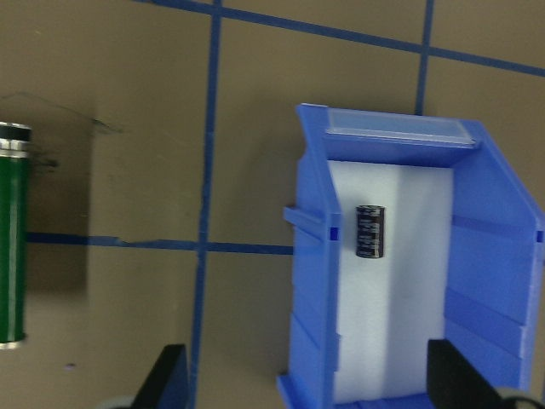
Prompt: Is the capacitor located at <370, 232> thinner than 4cm in width?
A: Yes
B: No
Response: A

Prompt: Relative to the capacitor located at <370, 232>, how far left/right, up/down and forward/back is the blue bin located at <314, 282>, using the camera's directions?
A: 6.6cm left, 3.9cm up, 7.4cm back
B: 6.6cm right, 3.9cm down, 7.4cm back
C: 6.6cm left, 3.9cm down, 7.4cm back
D: 6.6cm right, 3.9cm up, 7.4cm back
Response: C

